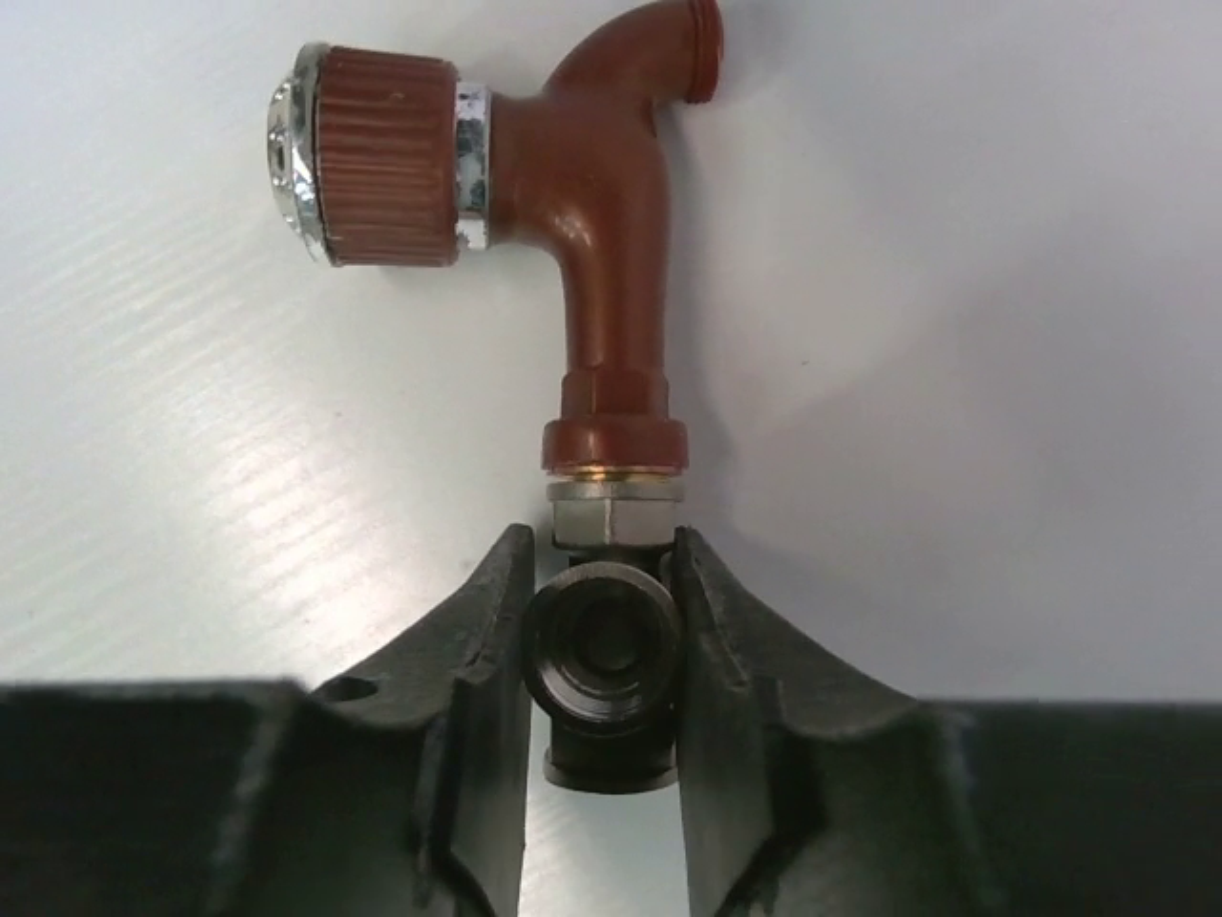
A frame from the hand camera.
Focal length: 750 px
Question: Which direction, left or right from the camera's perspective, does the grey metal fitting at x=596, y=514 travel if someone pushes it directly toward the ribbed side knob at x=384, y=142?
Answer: Left.

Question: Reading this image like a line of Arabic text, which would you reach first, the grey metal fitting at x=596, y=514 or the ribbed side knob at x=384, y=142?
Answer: The grey metal fitting.

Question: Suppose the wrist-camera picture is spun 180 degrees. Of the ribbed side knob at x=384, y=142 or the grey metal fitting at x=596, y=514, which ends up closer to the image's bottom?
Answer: The ribbed side knob.

